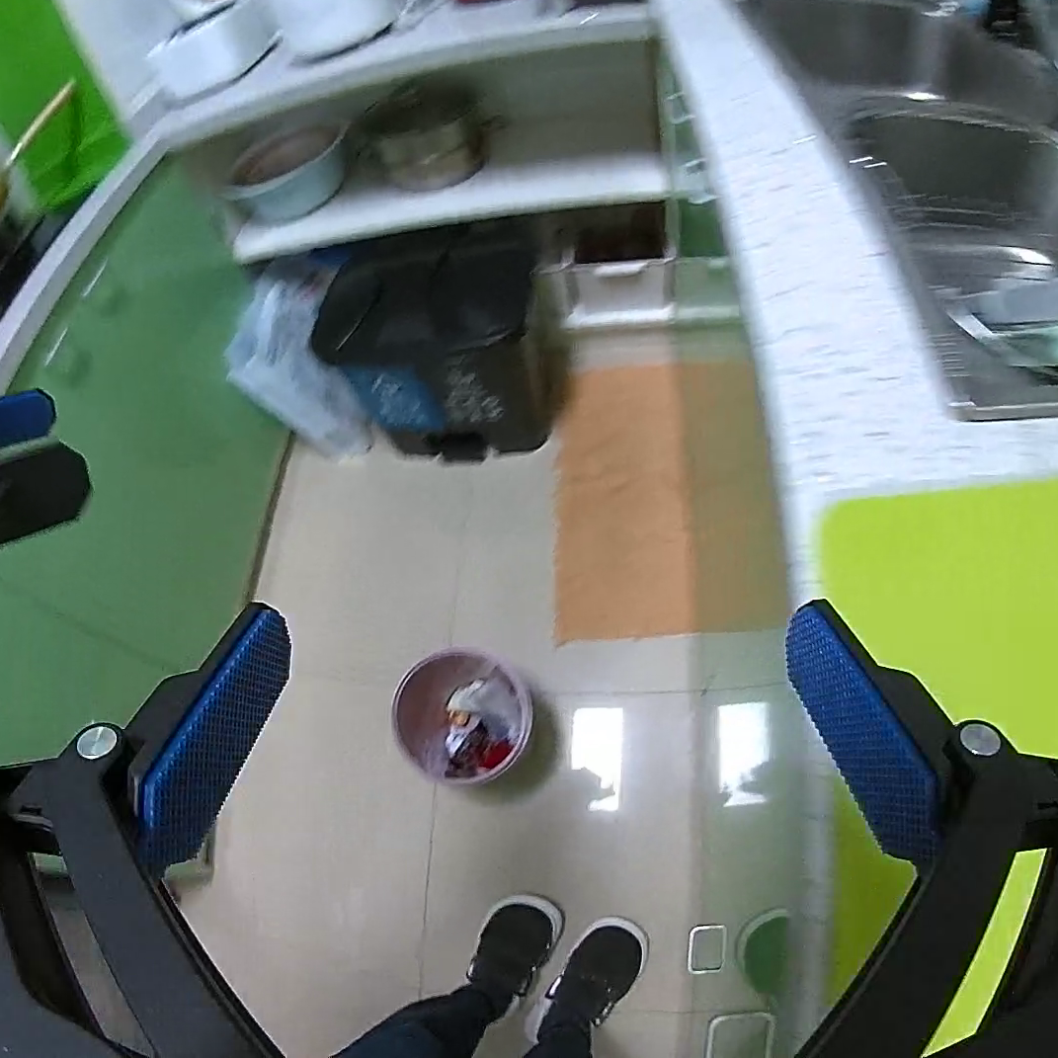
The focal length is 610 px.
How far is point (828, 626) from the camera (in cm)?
9.4
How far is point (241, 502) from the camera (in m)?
1.182
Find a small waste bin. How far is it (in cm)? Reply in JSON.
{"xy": [426, 319], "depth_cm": 101.4}
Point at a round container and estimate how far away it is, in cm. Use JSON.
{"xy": [421, 698], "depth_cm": 89.5}
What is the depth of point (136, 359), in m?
0.873
